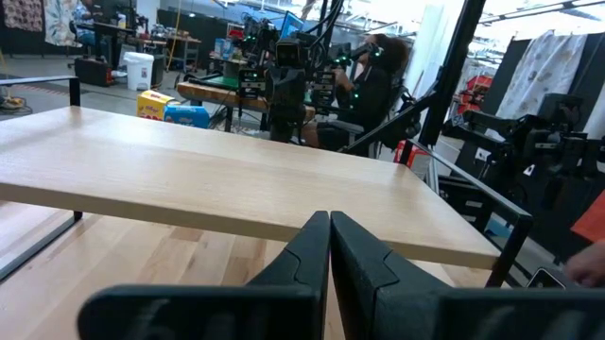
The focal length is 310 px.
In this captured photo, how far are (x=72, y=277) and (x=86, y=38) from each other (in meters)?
5.66

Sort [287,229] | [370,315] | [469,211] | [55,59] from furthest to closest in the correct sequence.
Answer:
[55,59] → [469,211] → [287,229] → [370,315]

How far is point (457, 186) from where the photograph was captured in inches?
31.96

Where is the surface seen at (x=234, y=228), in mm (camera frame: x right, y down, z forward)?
(-44, 35, 193)

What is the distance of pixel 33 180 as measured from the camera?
179mm

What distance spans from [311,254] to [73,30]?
5979 mm

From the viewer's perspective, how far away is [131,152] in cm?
24.6

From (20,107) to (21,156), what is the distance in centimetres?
445.0

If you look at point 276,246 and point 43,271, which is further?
point 276,246

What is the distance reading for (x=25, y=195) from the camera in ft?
0.58

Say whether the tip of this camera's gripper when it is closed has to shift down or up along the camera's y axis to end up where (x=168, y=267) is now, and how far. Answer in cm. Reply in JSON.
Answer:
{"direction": "down", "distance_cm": 8.7}

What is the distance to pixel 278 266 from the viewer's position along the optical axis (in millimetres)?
65

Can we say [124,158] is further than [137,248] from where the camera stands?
No

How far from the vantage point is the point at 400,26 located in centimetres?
342.2

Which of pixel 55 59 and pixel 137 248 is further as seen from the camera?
pixel 55 59

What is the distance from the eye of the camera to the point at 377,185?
0.29 metres

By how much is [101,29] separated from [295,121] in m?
5.26

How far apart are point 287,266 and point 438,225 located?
199 millimetres

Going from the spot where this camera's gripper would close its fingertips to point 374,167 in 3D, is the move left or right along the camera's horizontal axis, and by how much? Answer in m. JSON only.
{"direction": "right", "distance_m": 0.070}

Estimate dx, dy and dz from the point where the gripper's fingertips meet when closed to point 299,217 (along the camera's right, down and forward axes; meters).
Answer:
(-0.014, 0.010, 0.091)

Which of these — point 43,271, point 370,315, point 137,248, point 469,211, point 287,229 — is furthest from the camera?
point 469,211

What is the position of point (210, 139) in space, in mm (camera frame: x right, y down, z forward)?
(-100, -36, 325)

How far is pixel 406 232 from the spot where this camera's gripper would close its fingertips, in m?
0.12

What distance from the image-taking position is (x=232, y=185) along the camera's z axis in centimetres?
22.5

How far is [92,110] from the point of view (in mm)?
334

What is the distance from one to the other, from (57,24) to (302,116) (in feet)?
18.25

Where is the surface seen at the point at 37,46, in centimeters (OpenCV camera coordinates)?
(-409.0, -193.0, 463.8)
